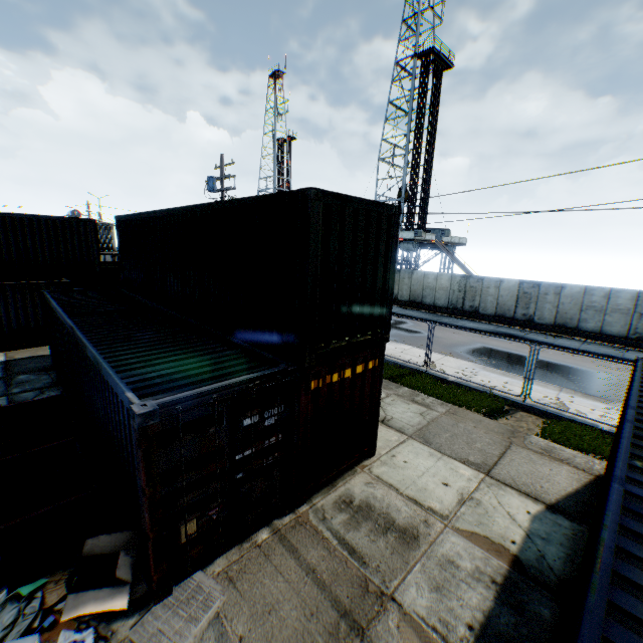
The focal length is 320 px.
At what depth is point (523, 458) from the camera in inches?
326

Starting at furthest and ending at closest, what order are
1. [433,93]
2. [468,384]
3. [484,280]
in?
[433,93] > [484,280] > [468,384]

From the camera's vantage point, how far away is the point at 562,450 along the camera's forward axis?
870 cm

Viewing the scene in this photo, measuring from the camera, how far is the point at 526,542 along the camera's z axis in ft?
19.3

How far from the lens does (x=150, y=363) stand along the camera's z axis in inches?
230

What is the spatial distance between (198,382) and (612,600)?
16.5ft

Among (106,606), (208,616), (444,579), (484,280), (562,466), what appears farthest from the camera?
(484,280)

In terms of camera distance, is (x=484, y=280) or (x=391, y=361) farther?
(x=484, y=280)

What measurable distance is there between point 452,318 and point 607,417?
15.1 m

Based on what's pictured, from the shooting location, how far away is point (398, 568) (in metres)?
5.29

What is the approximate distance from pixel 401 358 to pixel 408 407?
16.7 ft

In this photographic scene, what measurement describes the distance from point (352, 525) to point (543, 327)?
22.0m

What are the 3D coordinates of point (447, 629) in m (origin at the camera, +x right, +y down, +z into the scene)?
(1.75, 4.27, 4.46)

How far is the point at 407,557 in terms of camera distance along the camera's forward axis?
18.0 ft

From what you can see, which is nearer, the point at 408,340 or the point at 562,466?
the point at 562,466

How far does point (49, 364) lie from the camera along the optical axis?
514 inches

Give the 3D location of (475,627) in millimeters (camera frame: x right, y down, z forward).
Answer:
(2159, 4282, 4500)

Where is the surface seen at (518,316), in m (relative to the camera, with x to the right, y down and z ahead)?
(14.20, -0.33, 23.12)

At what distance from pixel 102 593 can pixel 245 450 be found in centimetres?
246

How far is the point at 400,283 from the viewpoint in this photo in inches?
1171

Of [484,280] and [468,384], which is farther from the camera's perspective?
[484,280]

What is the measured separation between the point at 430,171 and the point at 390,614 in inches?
1632

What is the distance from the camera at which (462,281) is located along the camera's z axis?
25656 mm
